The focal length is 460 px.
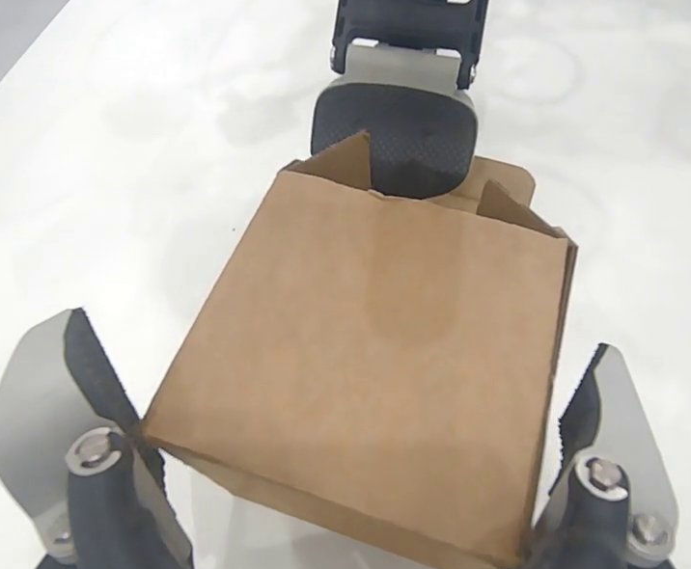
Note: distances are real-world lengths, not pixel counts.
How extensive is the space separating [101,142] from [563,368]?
0.875ft

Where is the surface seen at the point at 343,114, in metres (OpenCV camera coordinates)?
(-0.001, -0.060, 0.168)

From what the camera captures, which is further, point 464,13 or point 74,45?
point 74,45

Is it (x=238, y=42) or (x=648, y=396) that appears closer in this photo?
(x=648, y=396)

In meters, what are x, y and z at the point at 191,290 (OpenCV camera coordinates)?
(-0.069, 0.003, 0.208)

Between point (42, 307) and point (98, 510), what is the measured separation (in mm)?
172

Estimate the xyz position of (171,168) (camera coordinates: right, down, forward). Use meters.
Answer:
(-0.093, -0.062, 0.253)

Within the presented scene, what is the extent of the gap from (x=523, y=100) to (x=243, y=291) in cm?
23.3

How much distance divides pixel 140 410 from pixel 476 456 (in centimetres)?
14.1

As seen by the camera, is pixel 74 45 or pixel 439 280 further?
pixel 74 45

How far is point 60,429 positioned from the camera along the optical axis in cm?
8.1

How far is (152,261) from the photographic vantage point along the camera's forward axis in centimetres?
21.9

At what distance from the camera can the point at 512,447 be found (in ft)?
0.288

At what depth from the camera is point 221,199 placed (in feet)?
0.782

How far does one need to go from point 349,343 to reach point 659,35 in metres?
0.345

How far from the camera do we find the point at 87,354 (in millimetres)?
96

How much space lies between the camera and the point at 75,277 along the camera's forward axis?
0.216 m

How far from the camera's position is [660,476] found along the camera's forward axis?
0.082 m

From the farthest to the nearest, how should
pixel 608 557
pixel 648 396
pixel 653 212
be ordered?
pixel 653 212
pixel 648 396
pixel 608 557

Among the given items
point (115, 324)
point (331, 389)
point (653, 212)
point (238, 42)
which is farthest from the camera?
point (238, 42)

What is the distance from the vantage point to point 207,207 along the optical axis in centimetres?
23.5

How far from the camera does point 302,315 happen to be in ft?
0.340

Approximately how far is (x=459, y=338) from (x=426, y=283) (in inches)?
0.61
